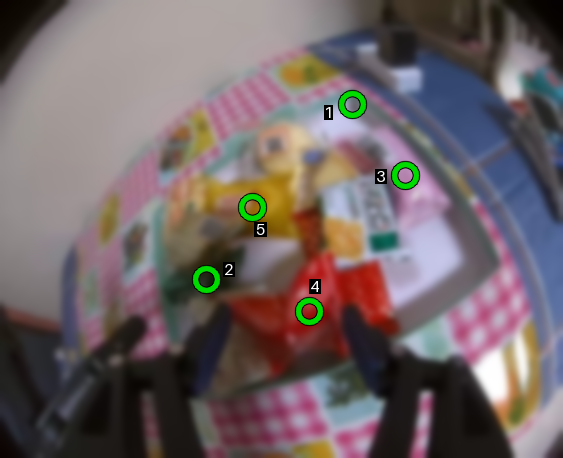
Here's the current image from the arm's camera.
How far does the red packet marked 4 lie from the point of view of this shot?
12.2cm
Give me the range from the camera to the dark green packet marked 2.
15.5cm
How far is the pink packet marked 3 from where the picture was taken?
14.0cm
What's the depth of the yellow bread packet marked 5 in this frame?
17.1cm
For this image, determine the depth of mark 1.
22.0cm
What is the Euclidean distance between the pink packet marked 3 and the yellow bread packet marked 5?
12.0cm
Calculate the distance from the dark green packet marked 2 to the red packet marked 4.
8.1cm
